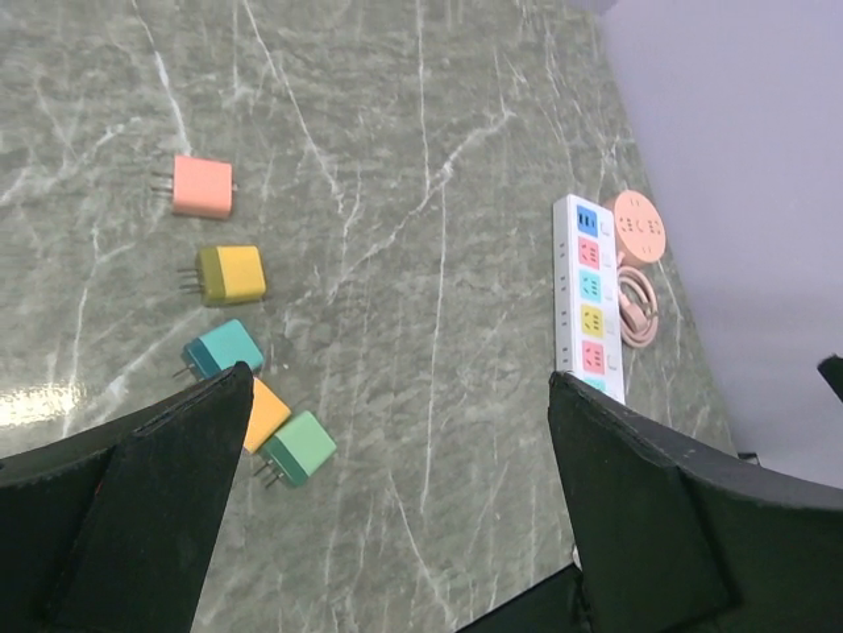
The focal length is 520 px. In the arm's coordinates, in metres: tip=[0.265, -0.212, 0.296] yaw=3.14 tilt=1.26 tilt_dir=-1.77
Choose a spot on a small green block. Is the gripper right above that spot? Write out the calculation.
Small green block: at (299, 447)
Where the gripper would land: (215, 446)
Error right in the picture ≈ 0.056 m
Error up in the picture ≈ 0.000 m
Picture right, in the arm's axes = (cos(yaw), sin(yaw)) = (cos(3.14), sin(3.14)) = (-1.000, 0.002)
Picture up, in the arm's axes = (-sin(yaw), cos(yaw)) = (-0.002, -1.000)
Move = error right × picture right + error up × picture up = 0.056 × (-1.000, 0.002) + 0.000 × (-0.002, -1.000) = (-0.056, 0.000) m
Target = tip + move = (0.265, -0.212) + (-0.056, 0.000) = (0.209, -0.212) m
Distance to move = √((-0.056)² + 0.000²) = 0.056 m
Lined up (within 0.02 m)? 0.056 ≥ 0.02, so no
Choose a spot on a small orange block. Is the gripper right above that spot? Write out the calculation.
Small orange block: at (203, 183)
Where the gripper would land: (215, 446)
Error right in the picture ≈ -0.039 m
Error up in the picture ≈ 0.192 m
Picture right, in the arm's axes = (cos(yaw), sin(yaw)) = (cos(3.14), sin(3.14)) = (-1.000, 0.002)
Picture up, in the arm's axes = (-sin(yaw), cos(yaw)) = (-0.002, -1.000)
Move = error right × picture right + error up × picture up = -0.039 × (-1.000, 0.002) + 0.192 × (-0.002, -1.000) = (0.039, -0.192) m
Target = tip + move = (0.265, -0.212) + (0.039, -0.192) = (0.304, -0.404) m
Distance to move = √(0.039² + (-0.192)²) = 0.196 m
Lined up (within 0.02 m)? 0.196 ≥ 0.02, so no
